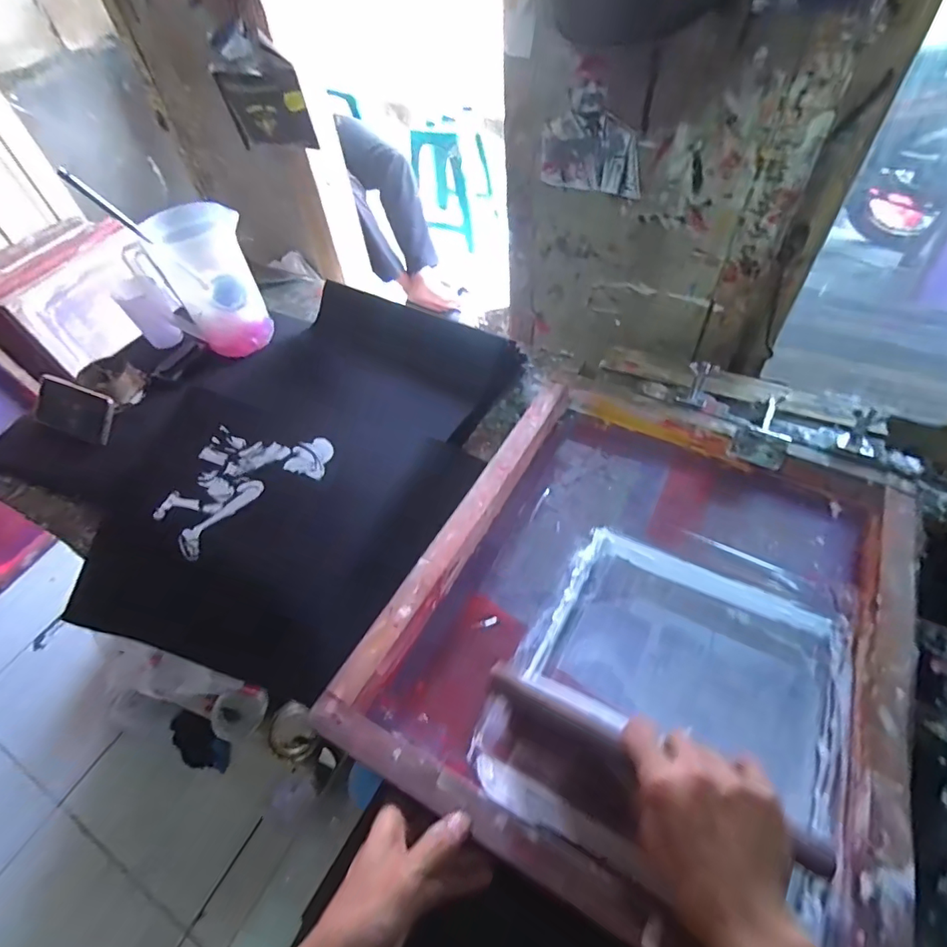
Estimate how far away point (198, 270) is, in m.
0.777
